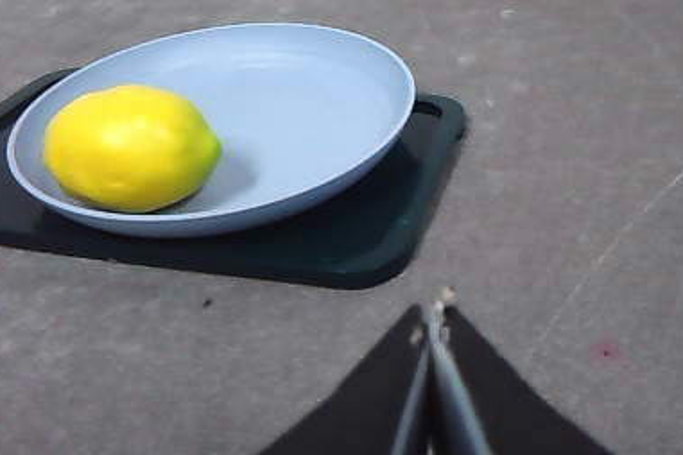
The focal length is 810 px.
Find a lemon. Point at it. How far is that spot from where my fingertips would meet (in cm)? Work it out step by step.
Where the fingertips would meet: pixel (438, 363), depth ~ 12.3 cm
Lemon: pixel (131, 147), depth ~ 34.0 cm
Forward = object depth - fingertip depth = 34.0 - 12.3 = 21.7 cm
Right of the fingertips ~ -12.7 cm
Down from the fingertips ~ -3.9 cm
Distance = sqrt(forward**2 + right**2 + down**2) = sqrt(21.7**2 + (-12.7)**2 + (-3.9)**2) = 25.4 cm
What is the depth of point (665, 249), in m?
0.346
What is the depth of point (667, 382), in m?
0.284
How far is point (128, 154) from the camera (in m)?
0.340
